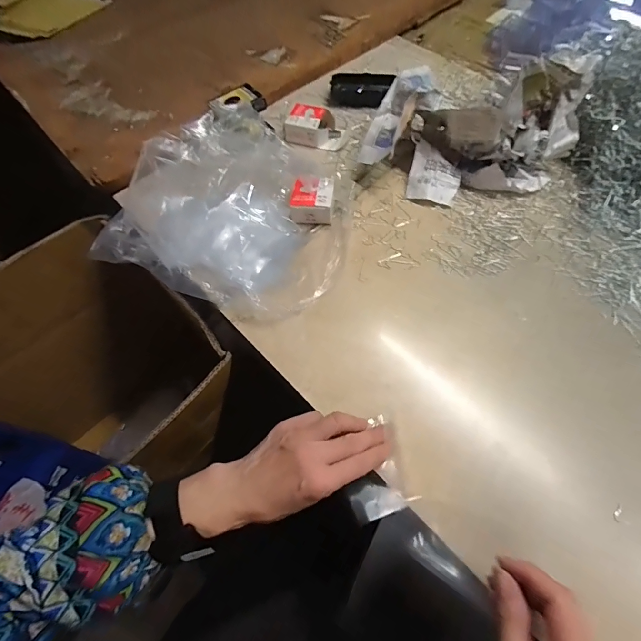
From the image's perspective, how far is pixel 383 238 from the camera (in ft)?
1.548

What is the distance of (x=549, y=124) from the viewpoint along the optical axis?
0.466 m

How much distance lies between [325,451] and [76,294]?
54.3 centimetres

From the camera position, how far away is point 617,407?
1.153 feet

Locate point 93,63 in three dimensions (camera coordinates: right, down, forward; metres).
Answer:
(-0.406, -0.459, 0.671)

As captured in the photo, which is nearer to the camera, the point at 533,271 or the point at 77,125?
the point at 533,271

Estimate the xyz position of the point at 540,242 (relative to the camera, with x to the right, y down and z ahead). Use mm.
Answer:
(267, -95, 456)

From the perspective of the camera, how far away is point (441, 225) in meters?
0.477

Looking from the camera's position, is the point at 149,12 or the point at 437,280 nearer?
the point at 437,280

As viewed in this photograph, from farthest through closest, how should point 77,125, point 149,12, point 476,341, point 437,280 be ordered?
point 149,12
point 77,125
point 437,280
point 476,341

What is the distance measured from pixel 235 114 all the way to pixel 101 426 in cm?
73.6

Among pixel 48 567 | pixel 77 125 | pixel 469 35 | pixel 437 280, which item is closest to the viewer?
pixel 48 567

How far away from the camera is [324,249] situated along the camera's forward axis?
462 millimetres

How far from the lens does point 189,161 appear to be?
493mm

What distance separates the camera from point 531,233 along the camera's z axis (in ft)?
1.522

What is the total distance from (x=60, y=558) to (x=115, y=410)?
0.672 meters

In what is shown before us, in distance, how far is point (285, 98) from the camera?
0.619m

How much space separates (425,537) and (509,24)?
2.658 feet

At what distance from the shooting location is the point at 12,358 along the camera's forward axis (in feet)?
2.033

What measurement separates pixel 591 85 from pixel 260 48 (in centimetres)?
51.4

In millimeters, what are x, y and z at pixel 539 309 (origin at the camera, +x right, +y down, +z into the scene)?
(240, -12, 411)

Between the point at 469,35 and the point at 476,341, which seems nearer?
the point at 476,341

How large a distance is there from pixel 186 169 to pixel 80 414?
61.6 cm
